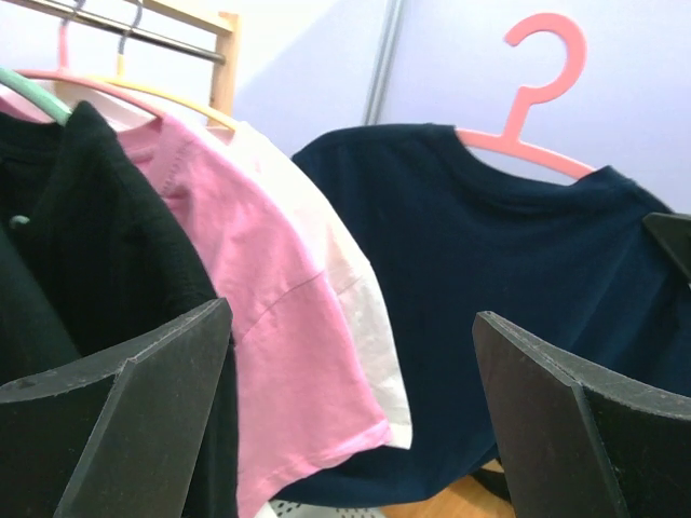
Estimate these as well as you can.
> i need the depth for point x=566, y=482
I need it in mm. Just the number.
83
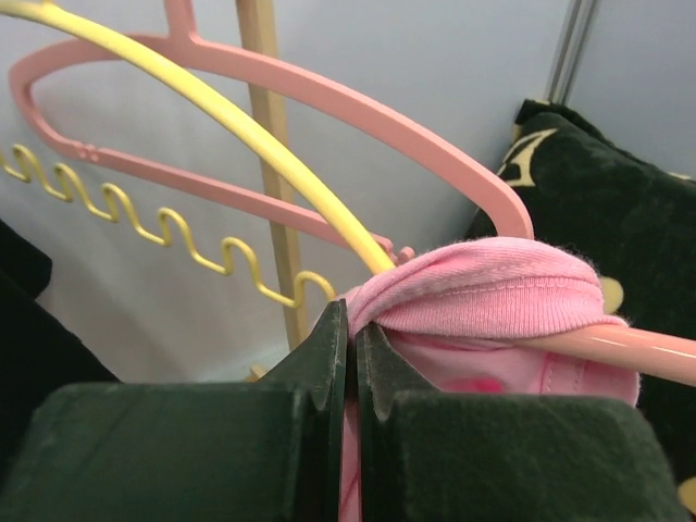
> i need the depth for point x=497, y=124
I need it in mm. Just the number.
676
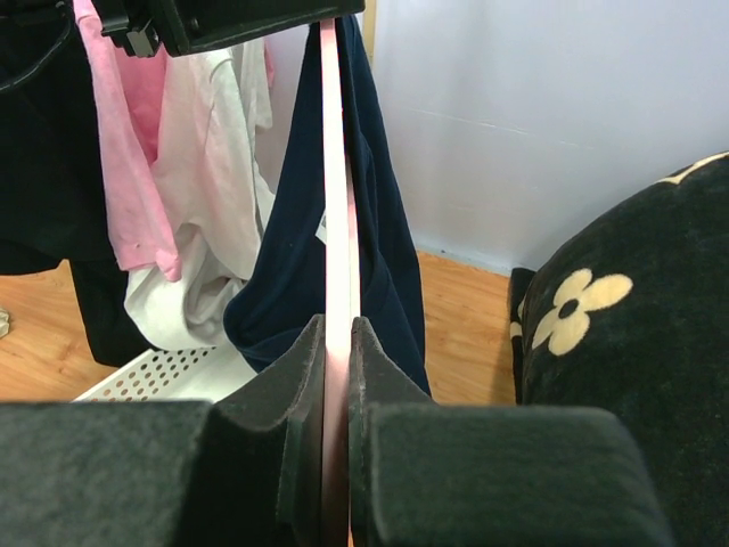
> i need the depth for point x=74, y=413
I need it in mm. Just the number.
34
